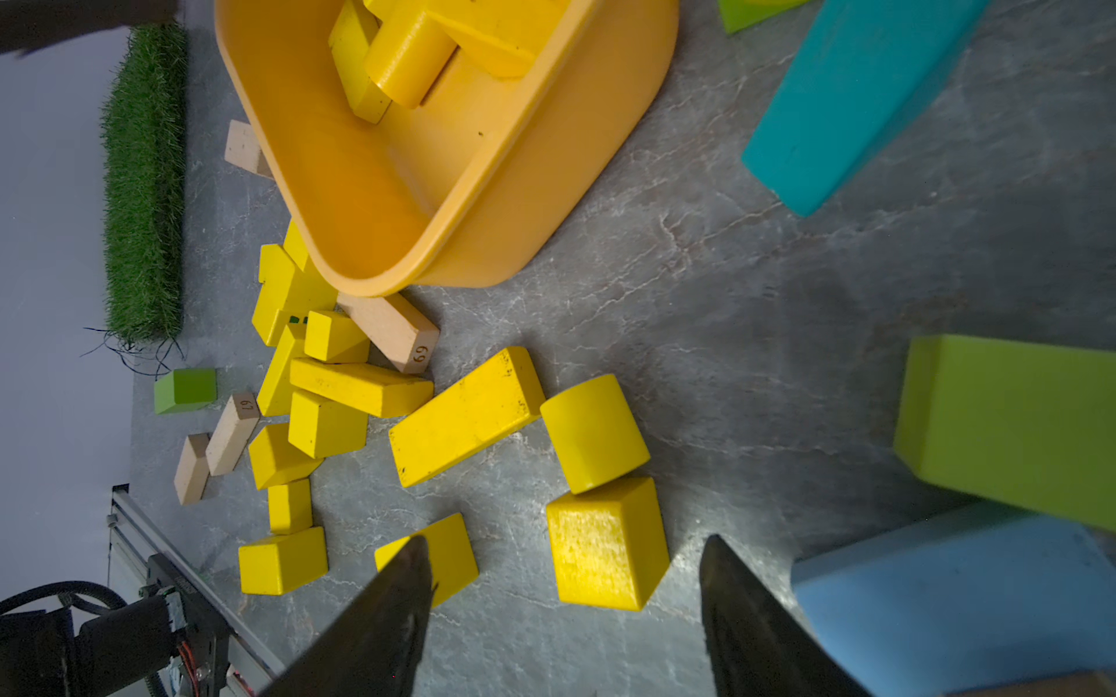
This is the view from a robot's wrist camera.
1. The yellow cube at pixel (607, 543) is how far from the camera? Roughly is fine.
Its depth is about 12 cm.
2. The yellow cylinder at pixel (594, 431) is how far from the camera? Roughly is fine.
Its depth is about 13 cm.
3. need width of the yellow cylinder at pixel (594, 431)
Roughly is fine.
My estimate is 3 cm.
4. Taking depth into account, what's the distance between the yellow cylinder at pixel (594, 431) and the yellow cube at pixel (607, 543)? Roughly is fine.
Just about 3 cm.
